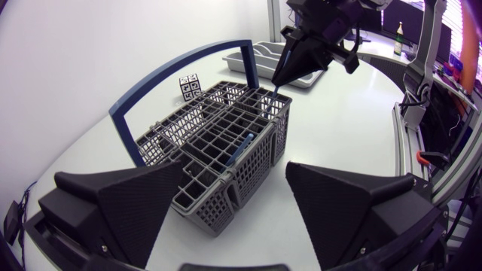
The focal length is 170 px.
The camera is 26.2 cm above the table.
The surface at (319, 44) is 20.6 cm above the table.
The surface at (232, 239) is 0.0 cm above the table.
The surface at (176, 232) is 0.0 cm above the table.
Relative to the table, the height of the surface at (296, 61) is 18.0 cm.
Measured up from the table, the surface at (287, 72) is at 16.3 cm.
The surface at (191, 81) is 5.9 cm above the table.
